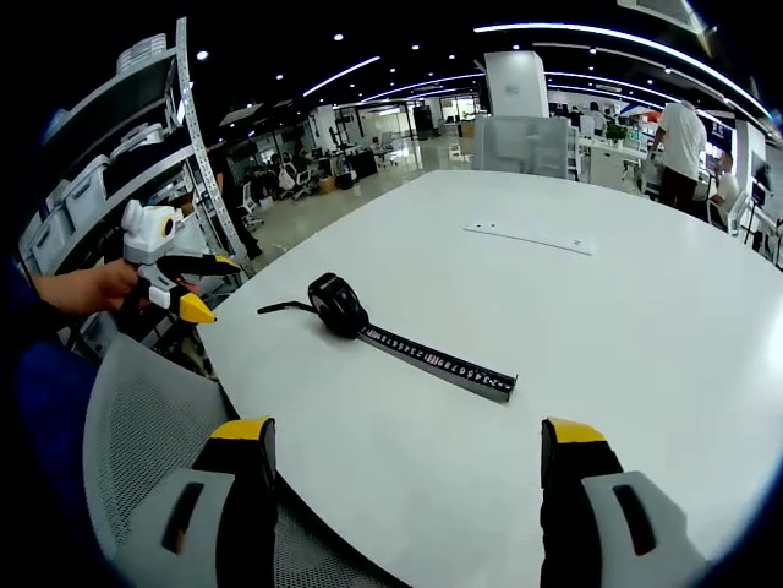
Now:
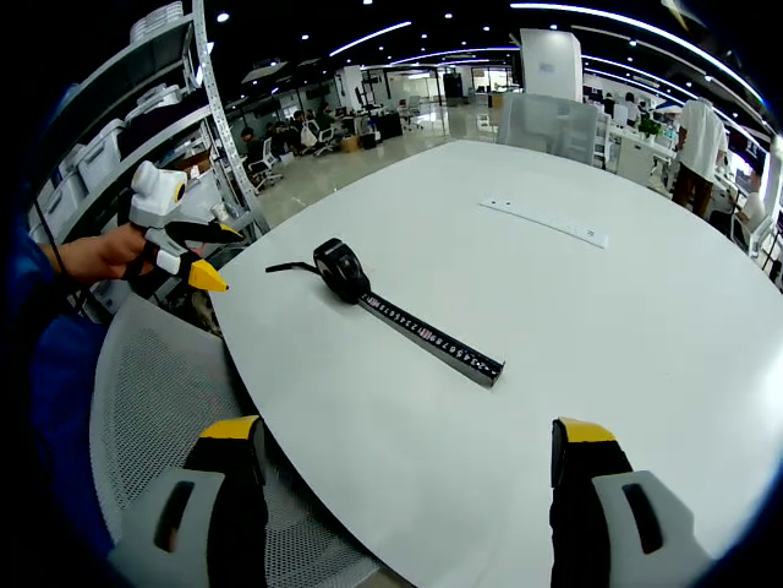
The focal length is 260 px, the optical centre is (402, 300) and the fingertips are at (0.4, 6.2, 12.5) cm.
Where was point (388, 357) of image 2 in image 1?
[395, 386]
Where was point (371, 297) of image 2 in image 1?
[371, 329]
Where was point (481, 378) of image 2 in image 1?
[495, 394]
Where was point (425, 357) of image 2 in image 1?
[432, 380]
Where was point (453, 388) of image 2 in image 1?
[463, 407]
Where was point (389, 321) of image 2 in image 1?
[392, 351]
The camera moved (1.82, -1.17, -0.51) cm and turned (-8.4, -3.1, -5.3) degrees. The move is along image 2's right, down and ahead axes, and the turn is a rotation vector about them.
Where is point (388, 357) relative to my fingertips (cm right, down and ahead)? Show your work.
Same point in image 1: (395, 386)
Lens distortion: small
Without the rotation = (395, 386) rotated by (8.4, 3.1, 5.3) degrees = (403, 345)
Parallax in x = 403 − 388 = 15 px
Pixels from centre = 403 − 402 = 1 px
Depth = (focal length × move right − pixels from centre × move ahead) ÷ parallax = (260 × 1.82 − 1 × (-0.51)) ÷ 15 = (473.2 − (-0.51)) ÷ 15 = 473.71 ÷ 15 = 31.6 cm
Right of the camera = (x − centre x) × depth ÷ focal length = (388 − 402) × 31.6 ÷ 260 = -1.7 cm
Down from the camera = (y − centre y) × depth ÷ focal length = (357 − 300) × 31.6 ÷ 260 = 6.9 cm
Offset = (right, down, depth) − fingertips = (-1.7, 6.9, 31.6) − (0.4, 6.2, 12.5) = (-2.1, 0.7, 19.1) cm
Between the fingers? no
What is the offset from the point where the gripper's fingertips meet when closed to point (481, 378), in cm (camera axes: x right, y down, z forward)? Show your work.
Same point in image 1: (495, 394)
Lens distortion: too large to triangulate
Depth by eye ≈ 26.2 cm
Right of the camera ≈ 8.5 cm
Down from the camera ≈ 8.3 cm
Offset = (right, down, depth) − fingertips = (8.5, 8.3, 26.2) − (0.4, 6.2, 12.5) = (8.1, 2.1, 13.7) cm
Between the fingers? no
